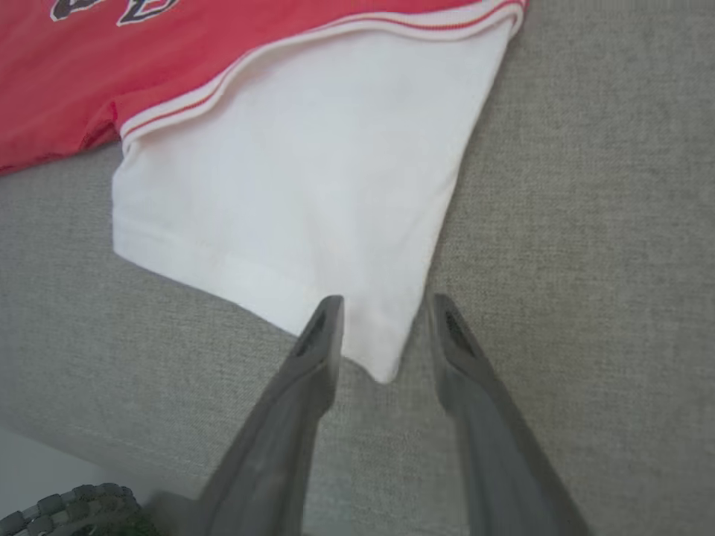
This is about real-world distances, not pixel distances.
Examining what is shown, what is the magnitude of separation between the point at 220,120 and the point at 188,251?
5.2cm

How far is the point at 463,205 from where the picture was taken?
0.361ft

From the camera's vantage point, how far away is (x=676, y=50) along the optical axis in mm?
97

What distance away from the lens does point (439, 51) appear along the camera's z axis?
0.390 ft

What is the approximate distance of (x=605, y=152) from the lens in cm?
9.7

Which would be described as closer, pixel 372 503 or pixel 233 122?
pixel 372 503

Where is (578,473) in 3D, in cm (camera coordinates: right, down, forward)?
(5.9, 5.5, 9.1)

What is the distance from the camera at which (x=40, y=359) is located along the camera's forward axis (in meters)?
0.171

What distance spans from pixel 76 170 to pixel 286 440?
18.4 centimetres

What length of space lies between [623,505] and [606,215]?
0.254 ft

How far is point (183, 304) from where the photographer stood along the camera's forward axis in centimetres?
14.5

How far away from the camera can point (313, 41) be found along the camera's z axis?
0.438ft

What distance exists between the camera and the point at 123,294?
0.514 feet

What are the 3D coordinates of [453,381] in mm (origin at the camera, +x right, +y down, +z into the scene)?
(21, 24, 77)

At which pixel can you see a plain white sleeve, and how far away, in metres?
(294,185), 0.132 metres

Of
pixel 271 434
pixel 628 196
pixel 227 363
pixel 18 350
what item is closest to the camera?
pixel 271 434

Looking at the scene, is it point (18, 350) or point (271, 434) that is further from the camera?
point (18, 350)

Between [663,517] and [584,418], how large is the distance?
0.030m
